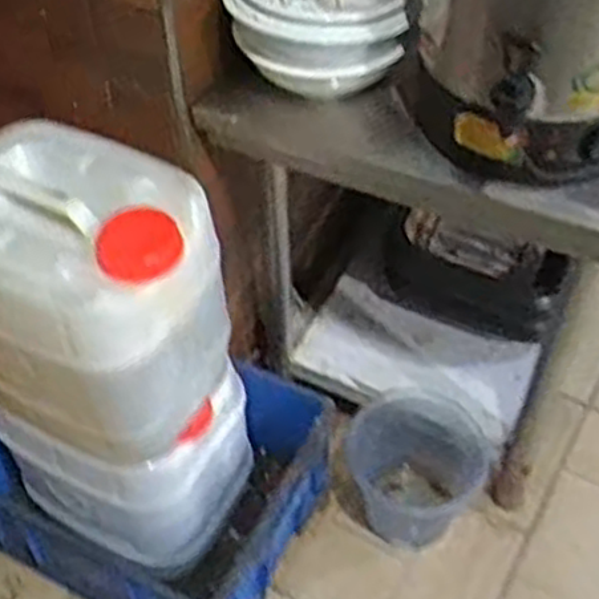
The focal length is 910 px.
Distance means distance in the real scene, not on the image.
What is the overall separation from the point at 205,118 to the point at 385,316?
2.170 feet

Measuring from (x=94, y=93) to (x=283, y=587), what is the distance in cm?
85.9

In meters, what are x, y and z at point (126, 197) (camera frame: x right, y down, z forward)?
(-0.221, -0.131, 1.145)

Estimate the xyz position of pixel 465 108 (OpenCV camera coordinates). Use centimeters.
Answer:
(18.6, -21.6, 102.6)

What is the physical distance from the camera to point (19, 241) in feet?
3.49

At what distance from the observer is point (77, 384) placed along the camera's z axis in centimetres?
112.0

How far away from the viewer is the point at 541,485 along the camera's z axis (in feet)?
5.15

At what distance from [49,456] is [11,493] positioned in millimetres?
184

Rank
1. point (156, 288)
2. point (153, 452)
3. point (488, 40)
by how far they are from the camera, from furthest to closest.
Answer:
point (153, 452), point (156, 288), point (488, 40)

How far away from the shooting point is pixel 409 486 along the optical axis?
1.65 meters

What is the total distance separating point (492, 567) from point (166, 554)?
20.76 inches

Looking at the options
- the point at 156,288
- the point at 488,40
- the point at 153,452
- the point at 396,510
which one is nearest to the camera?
the point at 488,40

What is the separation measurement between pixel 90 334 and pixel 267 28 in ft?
1.43

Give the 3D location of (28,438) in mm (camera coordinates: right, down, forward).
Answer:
(-405, 207, 1352)

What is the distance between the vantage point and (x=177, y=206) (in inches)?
44.55

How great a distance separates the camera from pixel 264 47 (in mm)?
1135

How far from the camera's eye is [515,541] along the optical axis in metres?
1.56

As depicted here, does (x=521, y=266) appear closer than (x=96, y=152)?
No

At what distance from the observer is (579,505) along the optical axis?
157.8 cm

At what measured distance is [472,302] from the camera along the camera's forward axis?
1614 mm

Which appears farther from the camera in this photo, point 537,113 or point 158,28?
point 158,28

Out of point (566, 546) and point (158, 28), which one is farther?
point (566, 546)

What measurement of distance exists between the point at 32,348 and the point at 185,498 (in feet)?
1.33
